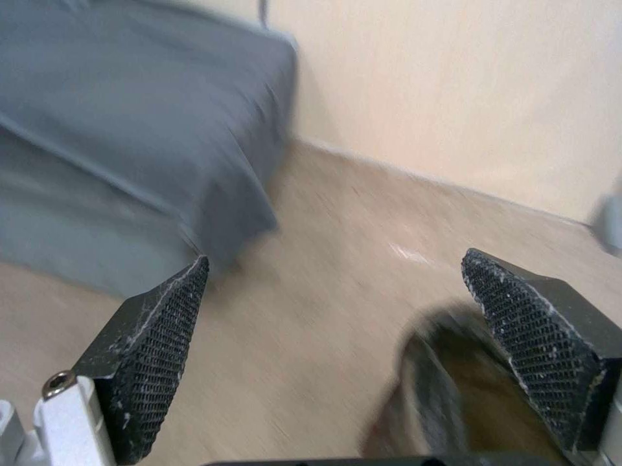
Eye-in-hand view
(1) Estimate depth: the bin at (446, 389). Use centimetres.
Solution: Approximately 29 centimetres.
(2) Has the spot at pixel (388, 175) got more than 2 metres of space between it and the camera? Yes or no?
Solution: No.
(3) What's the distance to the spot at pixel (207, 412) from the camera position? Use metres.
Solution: Approximately 0.52 metres.
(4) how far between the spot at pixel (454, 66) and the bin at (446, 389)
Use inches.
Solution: Approximately 39 inches.
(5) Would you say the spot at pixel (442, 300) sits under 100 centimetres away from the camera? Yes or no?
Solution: Yes.
